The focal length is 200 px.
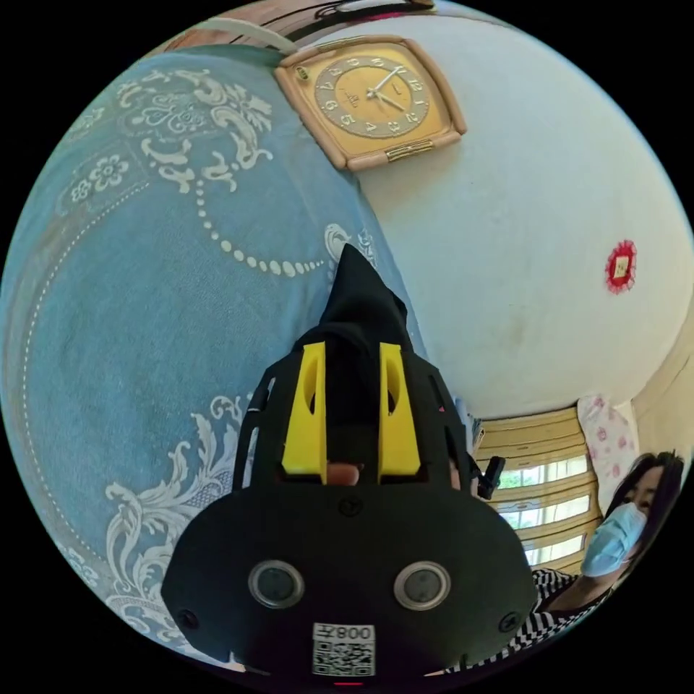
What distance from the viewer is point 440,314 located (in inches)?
33.62

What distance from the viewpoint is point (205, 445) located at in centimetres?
12.0

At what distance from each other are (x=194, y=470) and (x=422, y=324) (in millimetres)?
965

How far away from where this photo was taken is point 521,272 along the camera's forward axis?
587 millimetres

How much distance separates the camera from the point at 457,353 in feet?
3.406

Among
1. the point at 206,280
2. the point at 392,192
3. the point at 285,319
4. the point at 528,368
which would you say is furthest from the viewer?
the point at 528,368

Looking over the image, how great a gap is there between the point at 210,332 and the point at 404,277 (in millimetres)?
746

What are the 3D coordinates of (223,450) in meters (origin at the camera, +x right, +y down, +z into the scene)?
(-0.100, 0.078, 0.132)

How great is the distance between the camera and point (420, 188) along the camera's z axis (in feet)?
1.575

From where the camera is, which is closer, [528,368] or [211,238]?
[211,238]

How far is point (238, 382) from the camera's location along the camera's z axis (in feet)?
0.514

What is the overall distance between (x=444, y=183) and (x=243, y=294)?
26.22 inches

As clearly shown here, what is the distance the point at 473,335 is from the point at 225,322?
1051mm

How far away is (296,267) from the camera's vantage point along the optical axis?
0.787 ft

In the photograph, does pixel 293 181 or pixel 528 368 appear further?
pixel 528 368

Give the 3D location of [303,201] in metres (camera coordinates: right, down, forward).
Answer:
(-0.072, -0.238, 0.261)

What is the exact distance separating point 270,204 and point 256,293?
0.417ft

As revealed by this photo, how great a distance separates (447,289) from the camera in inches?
29.41

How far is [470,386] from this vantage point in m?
1.280

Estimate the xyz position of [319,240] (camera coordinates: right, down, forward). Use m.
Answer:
(-0.048, -0.178, 0.289)

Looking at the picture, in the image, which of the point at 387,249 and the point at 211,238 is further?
the point at 387,249

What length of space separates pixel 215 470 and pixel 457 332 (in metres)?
1.038

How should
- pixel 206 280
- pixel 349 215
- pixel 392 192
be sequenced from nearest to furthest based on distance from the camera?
pixel 206 280
pixel 349 215
pixel 392 192
